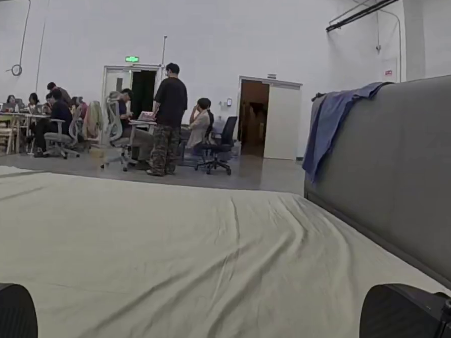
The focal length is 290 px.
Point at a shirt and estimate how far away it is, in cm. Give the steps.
Location: (172, 94)
Endpoints: (170, 77), (170, 126)
Size in the image = 126 - 77 = 49 px
Real size ~ 69.1 cm
Distance = focal length * real size / size in the image = 290 * 69.1 / 49 = 409.0 cm
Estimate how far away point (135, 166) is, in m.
4.46
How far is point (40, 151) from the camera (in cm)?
468.6
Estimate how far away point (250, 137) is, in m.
7.72
